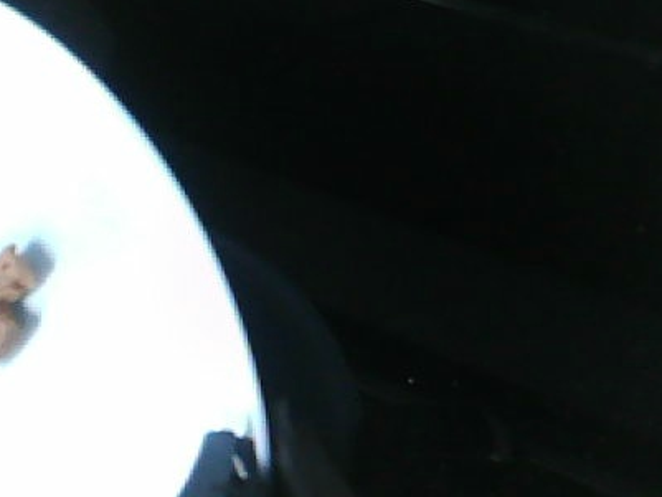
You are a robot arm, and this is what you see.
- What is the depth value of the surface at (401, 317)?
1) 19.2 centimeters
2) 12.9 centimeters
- 1
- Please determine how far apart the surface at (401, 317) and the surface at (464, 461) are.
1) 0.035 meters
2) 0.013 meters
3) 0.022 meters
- 1
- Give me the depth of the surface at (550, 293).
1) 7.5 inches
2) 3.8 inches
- 1
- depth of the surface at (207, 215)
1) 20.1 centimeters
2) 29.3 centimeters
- 1
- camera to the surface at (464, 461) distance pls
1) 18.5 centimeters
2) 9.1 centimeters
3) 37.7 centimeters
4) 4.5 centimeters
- 1
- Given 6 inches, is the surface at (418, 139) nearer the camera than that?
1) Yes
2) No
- 2
